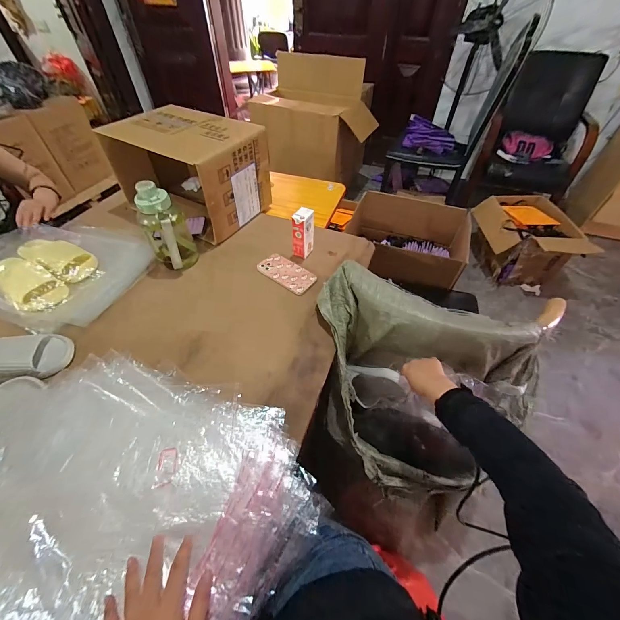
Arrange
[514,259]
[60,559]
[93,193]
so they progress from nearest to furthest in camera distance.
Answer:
1. [60,559]
2. [514,259]
3. [93,193]

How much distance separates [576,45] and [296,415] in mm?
2279

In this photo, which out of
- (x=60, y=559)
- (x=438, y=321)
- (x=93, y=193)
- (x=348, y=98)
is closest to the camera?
(x=60, y=559)

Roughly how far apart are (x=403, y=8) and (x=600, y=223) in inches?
67.43

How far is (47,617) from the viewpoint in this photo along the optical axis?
0.312 m

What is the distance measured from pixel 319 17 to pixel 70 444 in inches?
100.35

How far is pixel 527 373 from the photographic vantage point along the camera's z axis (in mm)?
629

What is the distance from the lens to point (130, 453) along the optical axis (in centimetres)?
42.2

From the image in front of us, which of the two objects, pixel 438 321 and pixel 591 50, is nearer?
pixel 438 321

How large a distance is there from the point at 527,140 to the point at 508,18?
1.907 feet

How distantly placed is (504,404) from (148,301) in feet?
2.953

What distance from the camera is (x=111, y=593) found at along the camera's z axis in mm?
332

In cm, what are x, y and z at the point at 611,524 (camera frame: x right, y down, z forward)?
(95.2, 67.6, 87.6)

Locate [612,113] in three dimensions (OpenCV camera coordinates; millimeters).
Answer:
(1664, -1078, 1528)

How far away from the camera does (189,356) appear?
0.618 meters

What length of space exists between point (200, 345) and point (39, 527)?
1.171 ft

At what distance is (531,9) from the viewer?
132.2cm

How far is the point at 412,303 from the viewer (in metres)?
0.598

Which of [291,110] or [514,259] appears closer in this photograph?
[514,259]

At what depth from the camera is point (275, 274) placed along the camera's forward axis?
74.1 centimetres

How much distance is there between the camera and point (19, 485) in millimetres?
388

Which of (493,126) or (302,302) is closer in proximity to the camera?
(302,302)

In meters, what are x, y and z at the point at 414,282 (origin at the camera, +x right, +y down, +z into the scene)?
(0.404, -0.107, 1.076)
